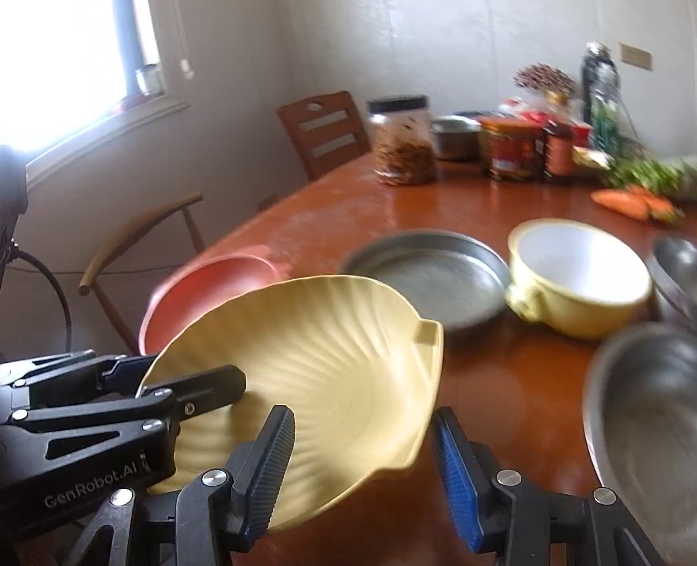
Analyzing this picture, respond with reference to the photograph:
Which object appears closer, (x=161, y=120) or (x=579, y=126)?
(x=579, y=126)

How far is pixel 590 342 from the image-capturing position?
7.50 inches

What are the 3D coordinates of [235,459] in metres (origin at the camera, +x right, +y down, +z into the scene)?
(-0.033, 0.049, 0.081)

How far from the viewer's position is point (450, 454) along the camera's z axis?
85 millimetres

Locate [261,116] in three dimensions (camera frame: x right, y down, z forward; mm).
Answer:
(-365, -705, 1241)

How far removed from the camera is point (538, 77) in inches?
30.34

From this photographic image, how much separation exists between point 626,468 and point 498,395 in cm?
9.4

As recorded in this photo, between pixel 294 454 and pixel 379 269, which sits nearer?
pixel 294 454

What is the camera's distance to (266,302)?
19.5 cm

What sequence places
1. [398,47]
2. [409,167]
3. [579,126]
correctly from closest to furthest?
1. [409,167]
2. [579,126]
3. [398,47]

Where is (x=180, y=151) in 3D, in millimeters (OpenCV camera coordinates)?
(-572, -465, 978)

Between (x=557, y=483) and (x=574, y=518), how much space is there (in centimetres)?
9.8

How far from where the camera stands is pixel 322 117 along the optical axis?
1.228m

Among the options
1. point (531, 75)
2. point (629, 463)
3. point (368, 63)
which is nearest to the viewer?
point (629, 463)

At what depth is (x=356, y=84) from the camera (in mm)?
1263

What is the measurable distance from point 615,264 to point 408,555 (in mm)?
255

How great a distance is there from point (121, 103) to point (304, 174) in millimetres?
943

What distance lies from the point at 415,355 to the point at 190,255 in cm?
110.7

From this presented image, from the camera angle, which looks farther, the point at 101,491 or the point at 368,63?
the point at 368,63

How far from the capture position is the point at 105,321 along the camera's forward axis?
82.2 cm

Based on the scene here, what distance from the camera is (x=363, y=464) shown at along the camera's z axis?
114mm

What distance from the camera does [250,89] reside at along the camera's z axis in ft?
3.779

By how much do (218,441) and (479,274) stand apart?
0.771 ft
